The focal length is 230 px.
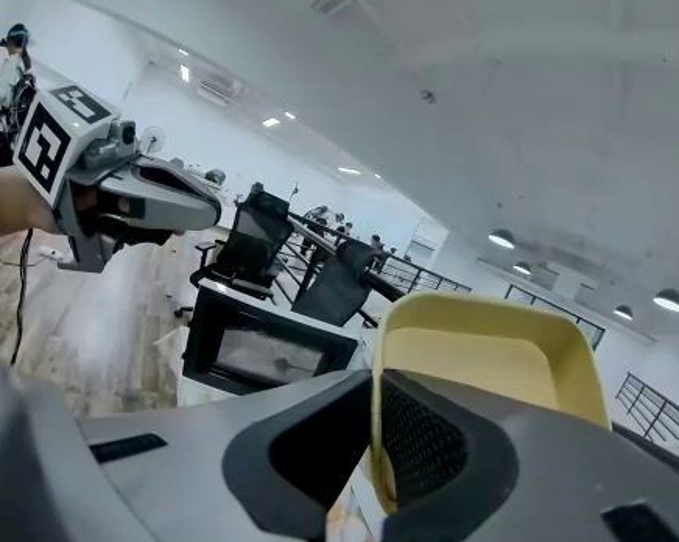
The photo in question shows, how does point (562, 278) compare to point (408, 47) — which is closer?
point (408, 47)

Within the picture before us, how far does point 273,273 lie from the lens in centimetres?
208.1

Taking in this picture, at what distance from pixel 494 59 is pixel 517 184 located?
2.474 metres

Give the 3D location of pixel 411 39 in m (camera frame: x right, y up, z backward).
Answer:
(0.780, 2.852, -2.058)

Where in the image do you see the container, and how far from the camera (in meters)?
(491,362), 0.140 meters

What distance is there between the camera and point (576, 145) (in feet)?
6.273

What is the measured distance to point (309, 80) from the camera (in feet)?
8.362

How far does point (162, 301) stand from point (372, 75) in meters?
3.775

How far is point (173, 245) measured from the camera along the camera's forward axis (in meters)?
3.147

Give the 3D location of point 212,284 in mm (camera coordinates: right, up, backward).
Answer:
(-256, -28, -460)

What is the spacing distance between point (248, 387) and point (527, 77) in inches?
137.05

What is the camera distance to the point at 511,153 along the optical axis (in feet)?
9.458

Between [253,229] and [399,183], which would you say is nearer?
[253,229]

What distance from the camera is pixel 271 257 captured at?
209.0cm

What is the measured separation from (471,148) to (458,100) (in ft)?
3.298

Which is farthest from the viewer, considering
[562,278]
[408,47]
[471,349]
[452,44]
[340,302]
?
[562,278]

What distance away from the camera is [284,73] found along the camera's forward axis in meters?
2.378

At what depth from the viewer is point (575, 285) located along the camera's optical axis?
408.5 cm
